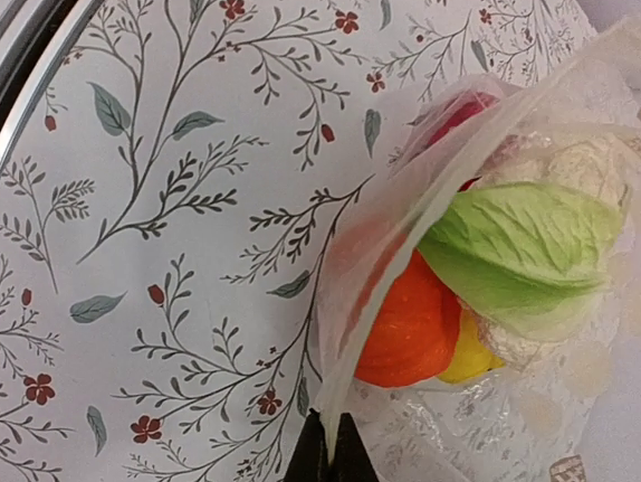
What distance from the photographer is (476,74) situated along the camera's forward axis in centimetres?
27.9

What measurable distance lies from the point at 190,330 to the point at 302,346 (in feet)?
0.216

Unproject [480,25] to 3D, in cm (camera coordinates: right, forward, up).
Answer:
(14.5, 28.5, 19.4)

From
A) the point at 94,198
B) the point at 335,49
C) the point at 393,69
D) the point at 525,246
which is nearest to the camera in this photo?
the point at 525,246

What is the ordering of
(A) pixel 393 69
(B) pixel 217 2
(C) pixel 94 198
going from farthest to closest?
(A) pixel 393 69
(B) pixel 217 2
(C) pixel 94 198

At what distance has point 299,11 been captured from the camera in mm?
208

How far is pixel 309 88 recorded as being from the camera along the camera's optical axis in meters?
0.214

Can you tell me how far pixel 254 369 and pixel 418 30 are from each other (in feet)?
0.853

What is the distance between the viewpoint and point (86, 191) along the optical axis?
16.2cm

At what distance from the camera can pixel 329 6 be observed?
0.217 meters

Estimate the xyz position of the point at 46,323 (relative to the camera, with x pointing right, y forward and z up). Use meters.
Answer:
(-0.137, 0.154, -0.042)

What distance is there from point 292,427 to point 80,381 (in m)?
0.127

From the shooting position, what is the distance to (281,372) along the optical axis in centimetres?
21.3

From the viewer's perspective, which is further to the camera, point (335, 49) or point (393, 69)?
point (393, 69)

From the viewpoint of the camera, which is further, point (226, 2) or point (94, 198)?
point (226, 2)

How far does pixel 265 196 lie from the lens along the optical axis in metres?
0.205

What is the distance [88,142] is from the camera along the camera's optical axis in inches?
6.34

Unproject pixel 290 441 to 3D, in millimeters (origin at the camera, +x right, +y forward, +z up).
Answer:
(-19, 216, -125)

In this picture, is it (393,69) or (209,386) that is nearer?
(209,386)

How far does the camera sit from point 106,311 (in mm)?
169

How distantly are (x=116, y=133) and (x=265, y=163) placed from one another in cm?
8.2

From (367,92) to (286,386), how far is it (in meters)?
0.189

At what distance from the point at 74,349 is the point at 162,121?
125mm
